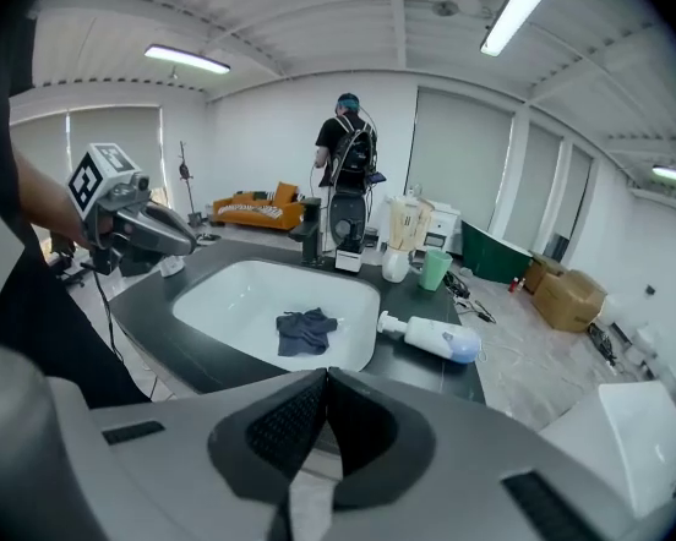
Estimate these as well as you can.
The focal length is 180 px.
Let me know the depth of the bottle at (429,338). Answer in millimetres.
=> 266 mm.
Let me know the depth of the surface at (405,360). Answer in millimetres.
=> 270 mm.
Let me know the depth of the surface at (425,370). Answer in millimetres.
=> 254 mm.
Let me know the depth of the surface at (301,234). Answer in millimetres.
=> 399 mm.
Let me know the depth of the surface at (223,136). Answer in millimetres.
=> 2933 mm.
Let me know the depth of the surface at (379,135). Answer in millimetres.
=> 2422 mm.
